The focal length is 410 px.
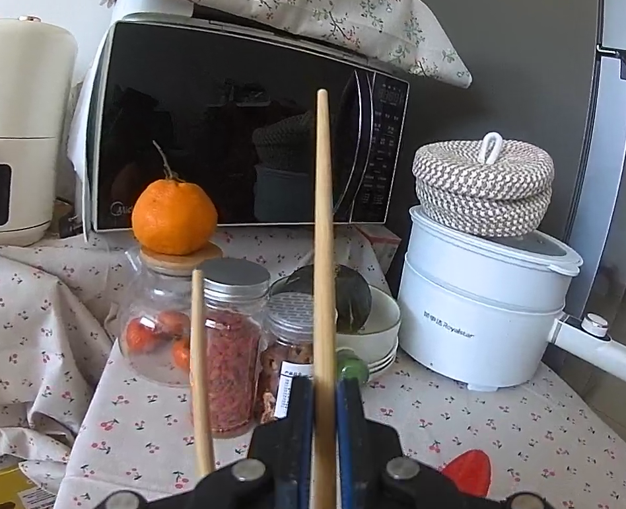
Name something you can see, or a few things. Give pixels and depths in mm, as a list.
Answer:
- red spoon [464, 468]: 129 mm
- wooden chopstick [322, 296]: 138 mm

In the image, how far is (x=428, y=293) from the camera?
44.8 centimetres

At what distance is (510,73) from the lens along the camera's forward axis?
2.021 feet

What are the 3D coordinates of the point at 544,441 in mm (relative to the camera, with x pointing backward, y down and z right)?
(-358, 200, 254)

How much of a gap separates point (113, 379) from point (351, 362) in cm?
23.7

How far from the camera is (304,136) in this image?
542 millimetres

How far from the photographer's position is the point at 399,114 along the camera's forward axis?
0.605 m

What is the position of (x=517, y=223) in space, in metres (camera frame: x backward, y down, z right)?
(-0.390, -0.036, 0.214)

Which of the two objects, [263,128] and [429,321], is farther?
[263,128]

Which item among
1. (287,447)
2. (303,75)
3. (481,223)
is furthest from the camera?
(303,75)

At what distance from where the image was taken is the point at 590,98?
50.4 centimetres

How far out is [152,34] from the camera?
1.227 ft

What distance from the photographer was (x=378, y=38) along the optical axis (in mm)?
510

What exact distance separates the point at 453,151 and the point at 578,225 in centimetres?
27.7

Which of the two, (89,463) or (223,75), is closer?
(89,463)

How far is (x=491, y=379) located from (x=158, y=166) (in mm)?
460

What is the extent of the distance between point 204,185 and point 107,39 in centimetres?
21.7

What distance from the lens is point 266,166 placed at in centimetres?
52.7
